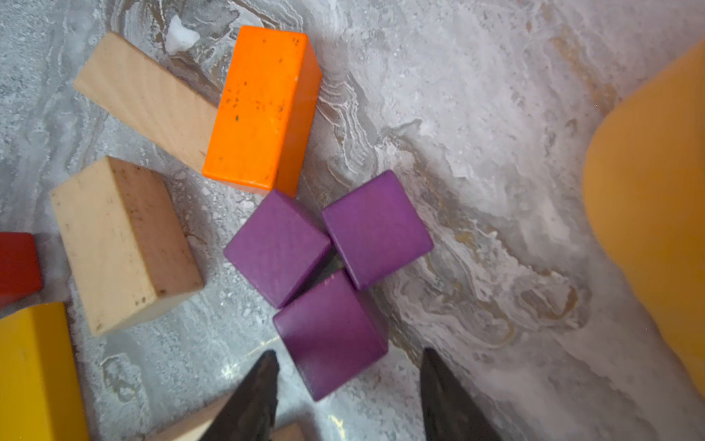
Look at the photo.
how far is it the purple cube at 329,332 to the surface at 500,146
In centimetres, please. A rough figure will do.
10 cm.
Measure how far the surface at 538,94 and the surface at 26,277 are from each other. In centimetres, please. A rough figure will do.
25 cm.
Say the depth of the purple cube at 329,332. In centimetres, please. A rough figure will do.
10 cm.
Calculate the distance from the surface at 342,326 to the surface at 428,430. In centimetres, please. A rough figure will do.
4 cm.
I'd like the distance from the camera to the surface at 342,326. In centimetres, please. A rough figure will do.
10 cm.
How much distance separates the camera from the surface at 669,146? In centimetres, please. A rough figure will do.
7 cm.
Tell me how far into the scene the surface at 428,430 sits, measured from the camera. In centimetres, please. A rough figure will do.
10 cm.
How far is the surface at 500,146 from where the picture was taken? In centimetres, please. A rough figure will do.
13 cm.
